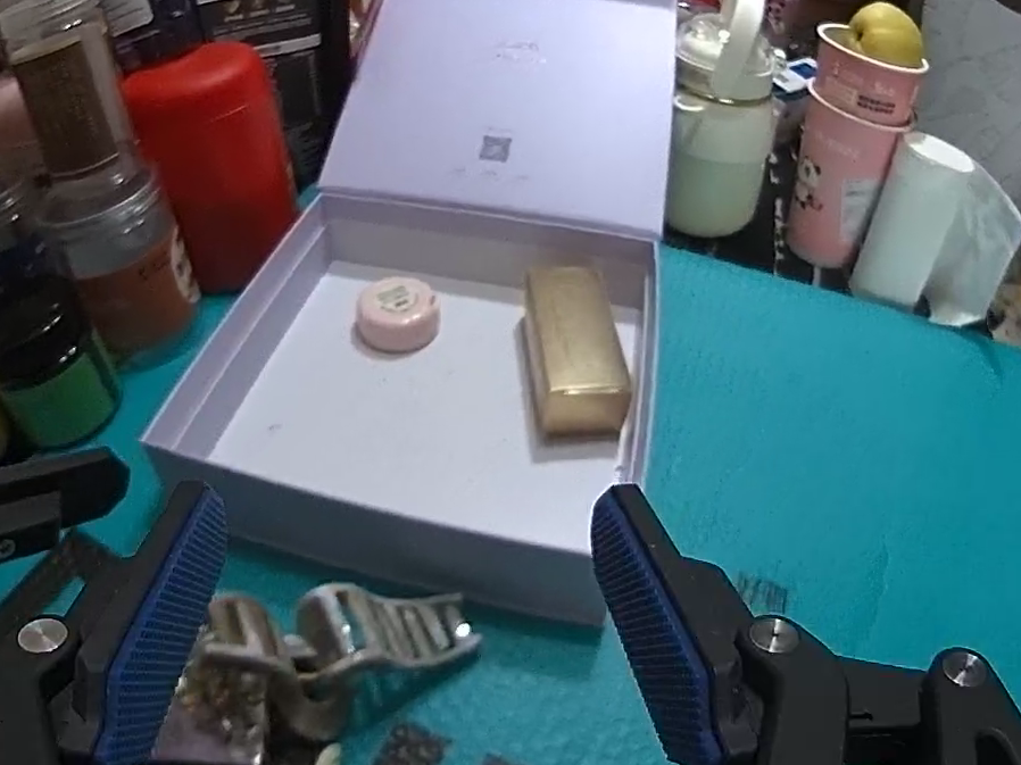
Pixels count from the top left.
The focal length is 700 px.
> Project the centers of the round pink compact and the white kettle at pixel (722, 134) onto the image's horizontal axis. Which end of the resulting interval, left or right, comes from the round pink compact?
left
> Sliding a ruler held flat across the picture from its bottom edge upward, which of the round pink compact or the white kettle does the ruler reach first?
the round pink compact
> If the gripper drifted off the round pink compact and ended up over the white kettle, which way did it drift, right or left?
right
